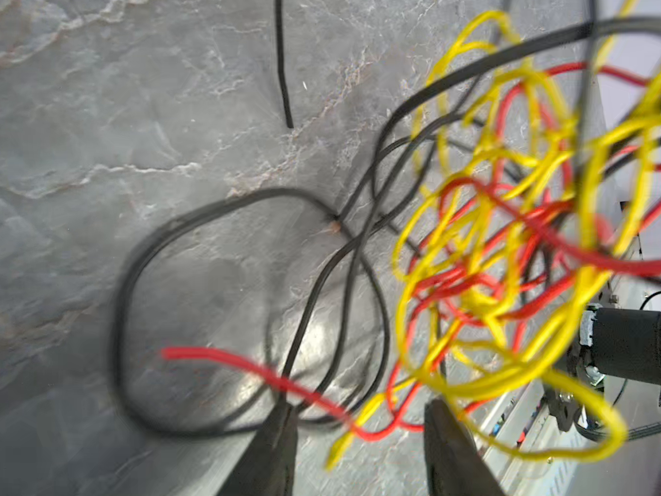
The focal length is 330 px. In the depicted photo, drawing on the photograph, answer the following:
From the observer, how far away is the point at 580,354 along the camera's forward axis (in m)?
0.302

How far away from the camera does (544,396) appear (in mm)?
282

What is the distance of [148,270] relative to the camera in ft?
0.378

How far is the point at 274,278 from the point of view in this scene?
0.141 metres

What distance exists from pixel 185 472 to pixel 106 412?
0.109 feet

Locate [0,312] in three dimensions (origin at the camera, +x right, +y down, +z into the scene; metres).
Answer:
(-0.088, 0.016, 0.096)

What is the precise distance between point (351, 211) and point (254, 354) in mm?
76

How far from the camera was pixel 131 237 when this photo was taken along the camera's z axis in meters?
0.113

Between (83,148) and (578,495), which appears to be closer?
(83,148)

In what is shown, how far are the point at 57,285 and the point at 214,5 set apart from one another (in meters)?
0.109

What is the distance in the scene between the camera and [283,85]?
0.480 feet

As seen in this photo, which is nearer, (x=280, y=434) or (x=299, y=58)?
(x=280, y=434)

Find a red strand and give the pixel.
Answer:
(235, 360)

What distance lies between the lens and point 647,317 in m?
0.274

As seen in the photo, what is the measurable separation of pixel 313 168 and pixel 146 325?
88 millimetres

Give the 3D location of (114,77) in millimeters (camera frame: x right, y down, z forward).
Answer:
(-71, -53, 112)

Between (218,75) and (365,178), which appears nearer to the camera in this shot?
(218,75)

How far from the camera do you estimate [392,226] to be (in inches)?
7.14
